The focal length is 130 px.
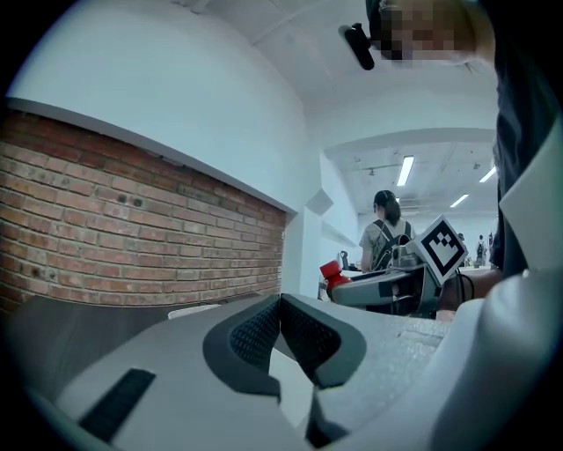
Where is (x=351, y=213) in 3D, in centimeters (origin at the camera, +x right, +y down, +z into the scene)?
(213.4, -38.1, 371.3)

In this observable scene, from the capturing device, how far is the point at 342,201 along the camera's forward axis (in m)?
2.913

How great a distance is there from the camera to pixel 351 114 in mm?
1120

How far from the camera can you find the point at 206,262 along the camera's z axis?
66.0cm

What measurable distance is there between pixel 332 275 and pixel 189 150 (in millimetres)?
691

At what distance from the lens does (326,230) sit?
221.4cm

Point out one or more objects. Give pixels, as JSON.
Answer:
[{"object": "person", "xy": [384, 231]}]

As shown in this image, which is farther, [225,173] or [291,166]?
[291,166]

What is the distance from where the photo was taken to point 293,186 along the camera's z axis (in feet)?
3.750

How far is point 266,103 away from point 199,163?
0.876 metres

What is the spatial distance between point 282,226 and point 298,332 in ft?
3.798

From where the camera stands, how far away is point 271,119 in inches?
36.79

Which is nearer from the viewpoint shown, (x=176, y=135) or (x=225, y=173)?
(x=176, y=135)

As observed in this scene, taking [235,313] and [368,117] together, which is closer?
[235,313]

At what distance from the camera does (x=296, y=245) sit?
1.156m

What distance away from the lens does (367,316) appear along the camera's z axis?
0.059 meters

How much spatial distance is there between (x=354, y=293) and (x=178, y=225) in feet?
2.370

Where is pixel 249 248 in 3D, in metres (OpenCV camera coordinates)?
(-0.216, 0.158, 0.910)
